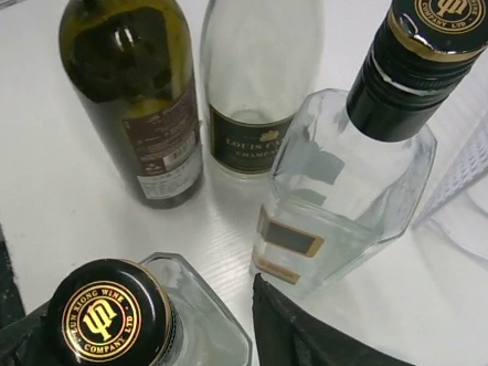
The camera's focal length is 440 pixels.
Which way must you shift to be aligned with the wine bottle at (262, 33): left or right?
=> right
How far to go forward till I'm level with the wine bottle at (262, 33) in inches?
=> 6.3 inches
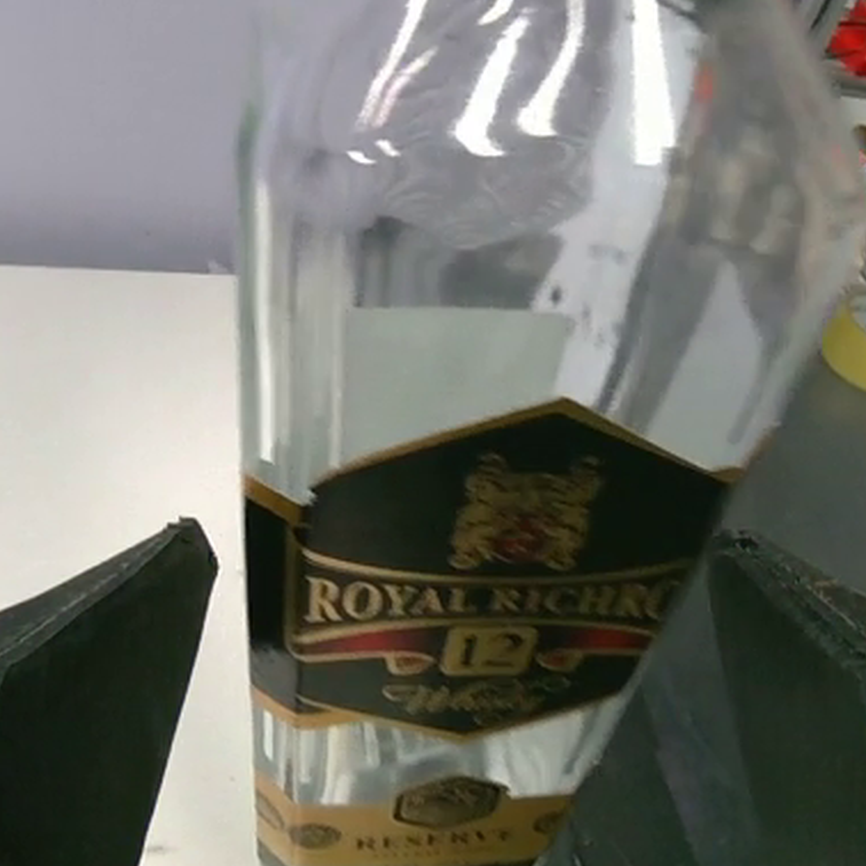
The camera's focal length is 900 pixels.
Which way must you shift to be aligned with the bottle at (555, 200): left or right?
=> right
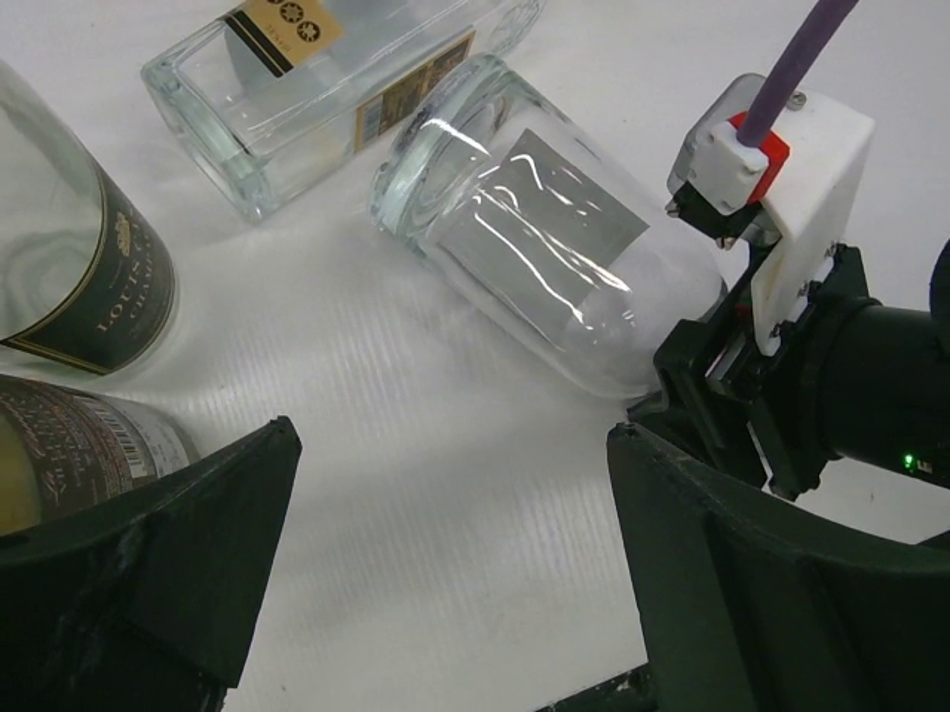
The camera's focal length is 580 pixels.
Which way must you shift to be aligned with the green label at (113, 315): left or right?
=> left
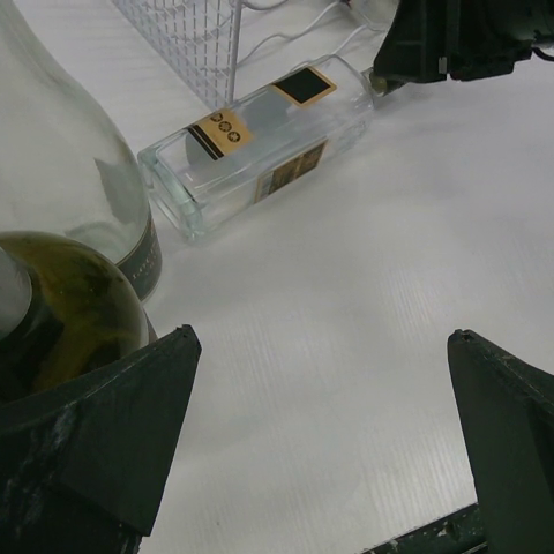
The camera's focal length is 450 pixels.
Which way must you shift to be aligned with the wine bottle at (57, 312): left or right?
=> left
